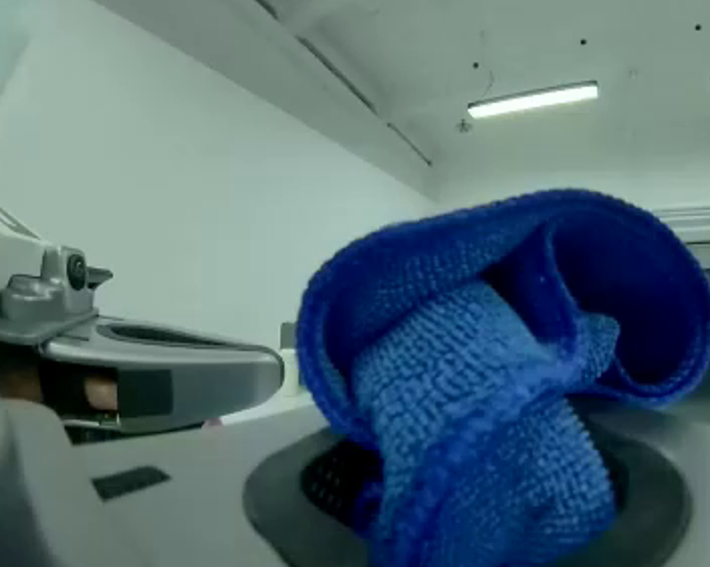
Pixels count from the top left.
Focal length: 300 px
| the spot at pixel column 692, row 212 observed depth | 1724 mm |
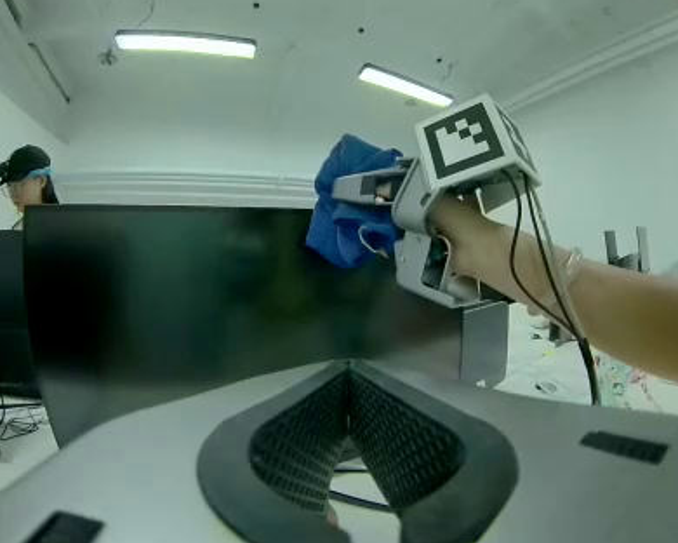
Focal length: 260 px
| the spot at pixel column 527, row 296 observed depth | 184 mm |
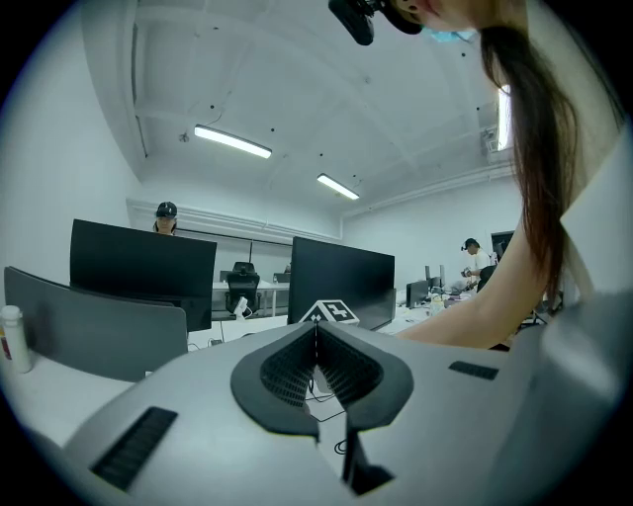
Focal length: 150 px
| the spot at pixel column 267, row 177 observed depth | 3282 mm |
